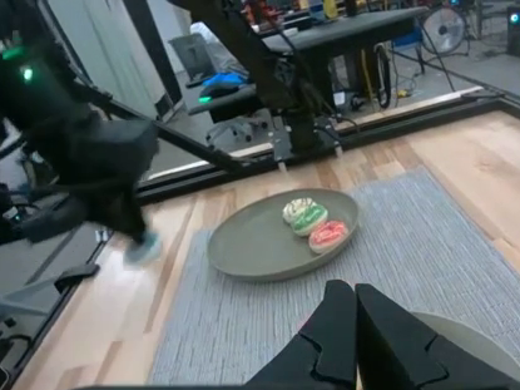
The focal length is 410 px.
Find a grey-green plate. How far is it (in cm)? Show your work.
Pixel: (258, 252)
Edge pixels: (209, 261), (359, 211)
Size in pixels = sqrt((359 - 209)^2 + (261 - 211)^2) = 158 px
True size ≈ 19.2 cm
Depth = focal length * true size / size in pixels = 410 * 19.2 / 158 = 49.8 cm
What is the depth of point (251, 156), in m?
0.798
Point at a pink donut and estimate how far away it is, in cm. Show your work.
Pixel: (328, 236)
Edge pixels: (311, 247), (345, 224)
Size in pixels = sqrt((345 - 311)^2 + (247 - 224)^2) = 41 px
True size ≈ 4.8 cm
Depth = focal length * true size / size in pixels = 410 * 4.8 / 41 = 48.0 cm
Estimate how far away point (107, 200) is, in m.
0.381
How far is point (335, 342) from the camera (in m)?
0.071
